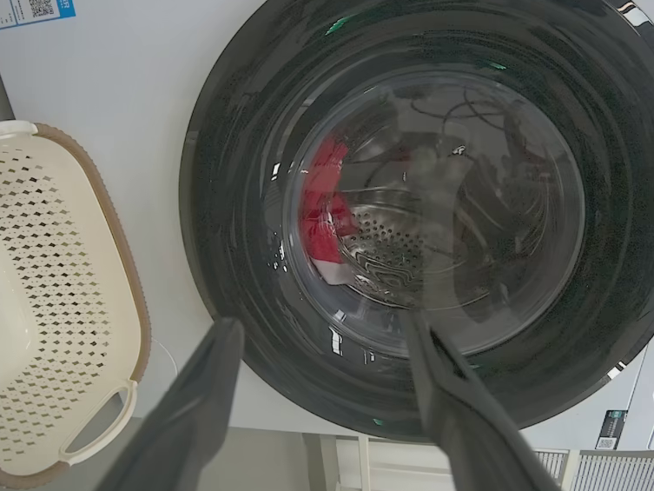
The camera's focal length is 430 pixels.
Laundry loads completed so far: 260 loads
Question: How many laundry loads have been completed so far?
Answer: So far, 260 loads have been completed.

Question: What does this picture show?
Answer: A gripper is in front of a washing machine with a dark round door and laundry inside, with a cream basket to the left.

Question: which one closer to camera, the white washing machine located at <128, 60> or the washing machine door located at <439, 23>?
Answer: The washing machine door

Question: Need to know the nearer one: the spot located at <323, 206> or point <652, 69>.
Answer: Point <652, 69>

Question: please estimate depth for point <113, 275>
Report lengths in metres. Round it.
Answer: 0.45 meters

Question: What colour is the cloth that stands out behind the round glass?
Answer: Red

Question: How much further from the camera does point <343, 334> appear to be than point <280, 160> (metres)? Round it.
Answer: 0.07 meters

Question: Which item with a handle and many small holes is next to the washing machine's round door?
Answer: A plastic basket

